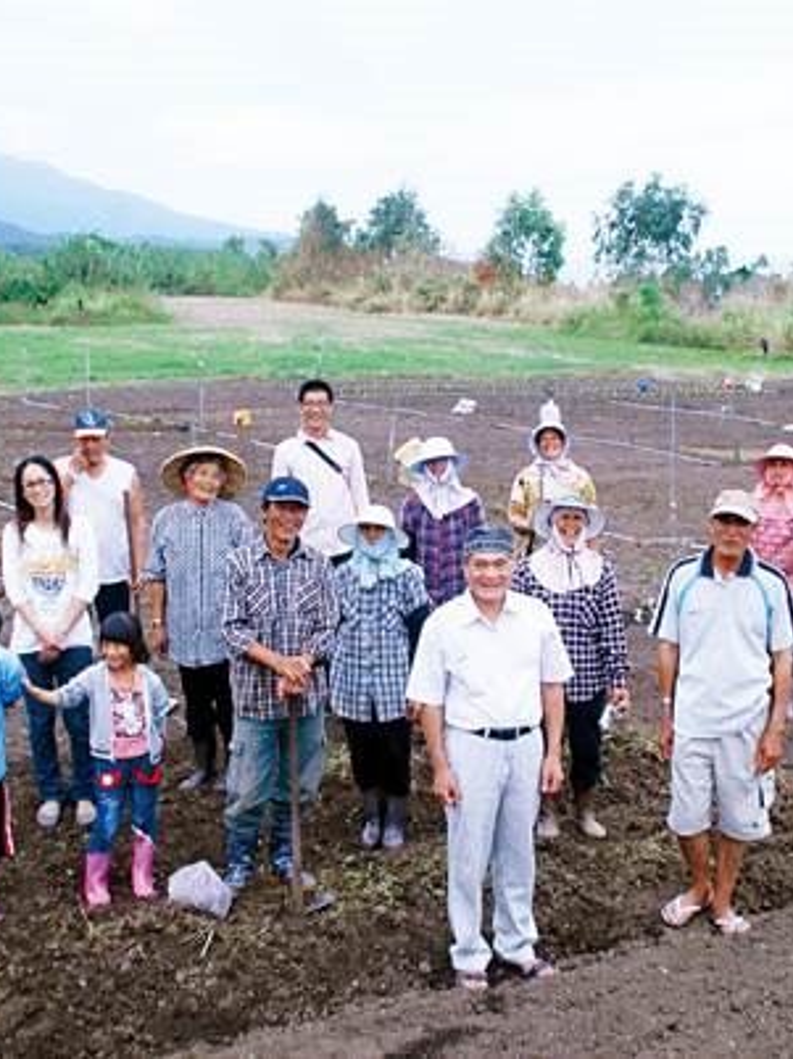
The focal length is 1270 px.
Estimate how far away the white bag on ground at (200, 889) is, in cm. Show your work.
Endpoints: (166, 892), (233, 893)
Physical size ~ 23.9 cm
Apparent size = sqrt((233 - 166)**2 + (893 - 892)**2) = 67 px
Depth = focal length * physical size / apparent size = 1270 * 23.9 / 67 = 453.0 cm
